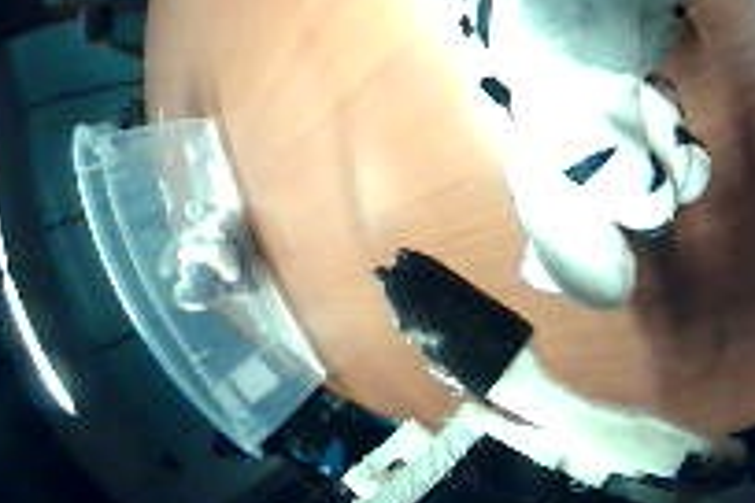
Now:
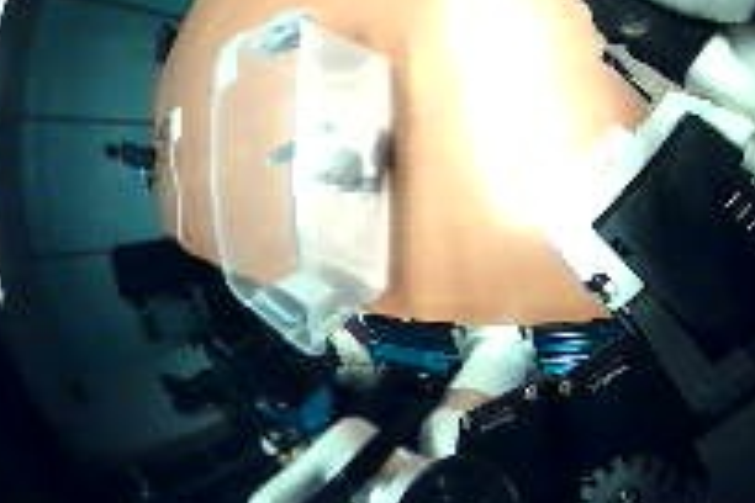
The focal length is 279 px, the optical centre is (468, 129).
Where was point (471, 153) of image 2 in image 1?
[309, 251]
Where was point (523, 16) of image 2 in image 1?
out of view
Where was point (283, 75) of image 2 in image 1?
[167, 155]
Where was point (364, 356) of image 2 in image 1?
hidden
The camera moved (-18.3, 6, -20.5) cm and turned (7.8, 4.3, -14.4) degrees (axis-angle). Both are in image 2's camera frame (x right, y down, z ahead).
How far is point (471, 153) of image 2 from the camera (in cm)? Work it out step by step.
Same point in image 1: (309, 251)
Lens distortion: too large to triangulate
Estimated depth ≈ 39.1 cm
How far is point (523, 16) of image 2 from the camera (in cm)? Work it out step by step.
Same point in image 1: out of view, so can't triangulate
Estimated depth ≈ 36.7 cm
